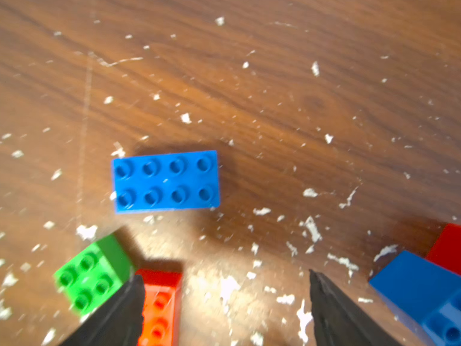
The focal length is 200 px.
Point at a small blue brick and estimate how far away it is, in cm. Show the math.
Location: (172, 181)
Edges: (114, 186), (218, 178)
Size in pixels = √((218 − 114)² + (186 − 178)²) = 104 px
Real size ≈ 6.3 cm
Depth = focal length × real size ÷ size in pixels = 200 × 6.3 ÷ 104 = 12.1 cm
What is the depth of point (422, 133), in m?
0.13
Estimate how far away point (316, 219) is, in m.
0.14
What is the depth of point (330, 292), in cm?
7.9
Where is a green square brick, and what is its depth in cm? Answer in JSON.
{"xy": [96, 272], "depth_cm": 12.2}
